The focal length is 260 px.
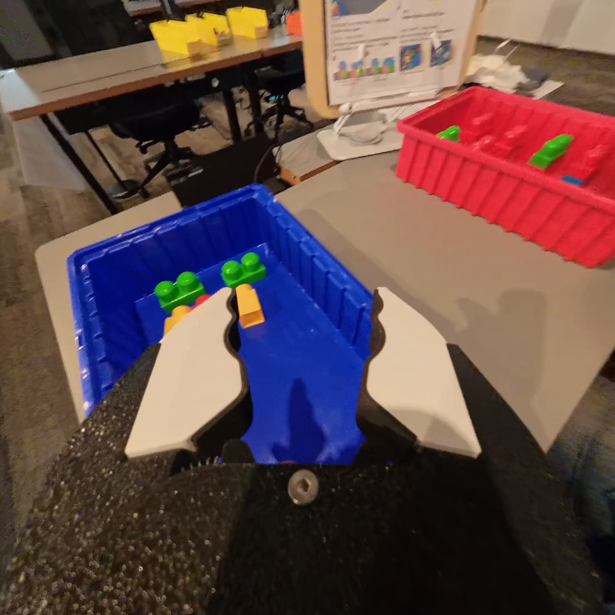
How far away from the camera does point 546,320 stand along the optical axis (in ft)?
1.166

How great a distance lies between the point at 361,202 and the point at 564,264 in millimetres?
352

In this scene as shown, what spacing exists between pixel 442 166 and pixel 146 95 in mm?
1698

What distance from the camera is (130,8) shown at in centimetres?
299.6

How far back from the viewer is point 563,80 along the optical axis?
2967mm

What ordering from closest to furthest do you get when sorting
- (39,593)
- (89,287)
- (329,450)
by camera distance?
1. (39,593)
2. (329,450)
3. (89,287)

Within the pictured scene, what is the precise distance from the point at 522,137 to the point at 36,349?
6.607 ft

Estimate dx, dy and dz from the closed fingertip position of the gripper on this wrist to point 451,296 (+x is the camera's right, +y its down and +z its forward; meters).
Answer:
(0.217, -0.007, 0.244)

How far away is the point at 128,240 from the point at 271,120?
285.6cm

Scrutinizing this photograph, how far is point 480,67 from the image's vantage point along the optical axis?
59.5 centimetres

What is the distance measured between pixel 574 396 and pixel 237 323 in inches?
15.78

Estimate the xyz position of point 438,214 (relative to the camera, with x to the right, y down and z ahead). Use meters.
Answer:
(0.253, -0.180, 0.496)

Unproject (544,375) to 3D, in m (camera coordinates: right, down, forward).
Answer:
(0.287, 0.083, 0.313)

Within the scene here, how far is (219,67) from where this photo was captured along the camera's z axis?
1.359 metres

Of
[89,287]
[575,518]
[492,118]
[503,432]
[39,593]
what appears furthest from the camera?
[492,118]

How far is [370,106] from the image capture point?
1.699 feet

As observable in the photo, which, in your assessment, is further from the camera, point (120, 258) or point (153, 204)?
point (153, 204)

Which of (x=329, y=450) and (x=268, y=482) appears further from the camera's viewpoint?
(x=329, y=450)

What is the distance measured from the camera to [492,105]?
0.568 m

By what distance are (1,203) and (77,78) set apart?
1.619m

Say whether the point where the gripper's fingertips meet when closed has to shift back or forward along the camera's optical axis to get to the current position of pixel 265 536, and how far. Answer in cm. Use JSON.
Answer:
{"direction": "back", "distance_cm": 10.0}

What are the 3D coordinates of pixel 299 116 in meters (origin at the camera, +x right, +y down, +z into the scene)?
(-0.071, -1.810, 2.444)

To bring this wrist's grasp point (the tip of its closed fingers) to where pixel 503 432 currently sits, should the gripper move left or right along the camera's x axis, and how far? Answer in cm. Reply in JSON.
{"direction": "right", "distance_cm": 4.8}

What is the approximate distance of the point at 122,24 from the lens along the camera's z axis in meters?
1.627

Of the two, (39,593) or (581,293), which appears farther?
(581,293)

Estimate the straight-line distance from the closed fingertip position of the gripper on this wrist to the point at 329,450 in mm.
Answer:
212

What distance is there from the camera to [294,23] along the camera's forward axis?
5.183ft
